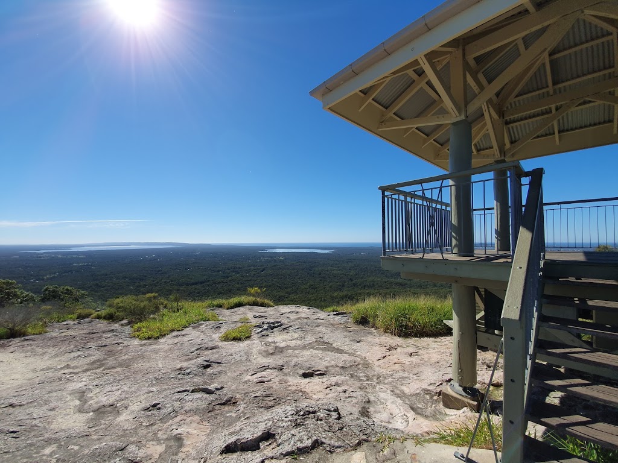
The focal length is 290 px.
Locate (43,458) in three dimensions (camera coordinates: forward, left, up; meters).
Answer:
(3.13, 2.89, -2.47)

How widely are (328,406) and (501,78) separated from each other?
191 inches

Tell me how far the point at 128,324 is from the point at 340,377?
307 inches

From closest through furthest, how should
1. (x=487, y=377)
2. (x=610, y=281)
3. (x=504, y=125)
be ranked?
(x=610, y=281), (x=487, y=377), (x=504, y=125)

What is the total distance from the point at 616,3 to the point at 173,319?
11440 mm

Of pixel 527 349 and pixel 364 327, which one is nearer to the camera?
pixel 527 349

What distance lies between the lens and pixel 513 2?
2.82 metres

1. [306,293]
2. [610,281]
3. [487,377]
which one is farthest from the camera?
[306,293]

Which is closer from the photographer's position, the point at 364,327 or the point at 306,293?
the point at 364,327

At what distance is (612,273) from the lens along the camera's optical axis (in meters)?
2.72

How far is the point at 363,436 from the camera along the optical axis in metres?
3.21

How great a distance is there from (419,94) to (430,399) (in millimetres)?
5114

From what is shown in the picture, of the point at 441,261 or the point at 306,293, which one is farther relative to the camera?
the point at 306,293

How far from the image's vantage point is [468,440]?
9.12 feet

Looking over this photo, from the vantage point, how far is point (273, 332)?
25.2 ft

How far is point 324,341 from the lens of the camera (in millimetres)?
6938

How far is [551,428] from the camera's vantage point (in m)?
2.09

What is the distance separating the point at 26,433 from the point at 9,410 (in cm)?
96

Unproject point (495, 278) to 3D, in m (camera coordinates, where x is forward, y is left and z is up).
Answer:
(2.97, -1.93, -0.48)

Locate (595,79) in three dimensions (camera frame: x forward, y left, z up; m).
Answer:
(5.39, -5.36, 2.84)

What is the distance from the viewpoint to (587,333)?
7.72ft

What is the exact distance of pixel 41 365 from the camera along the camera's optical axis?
5.91 metres

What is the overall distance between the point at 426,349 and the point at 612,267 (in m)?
4.06
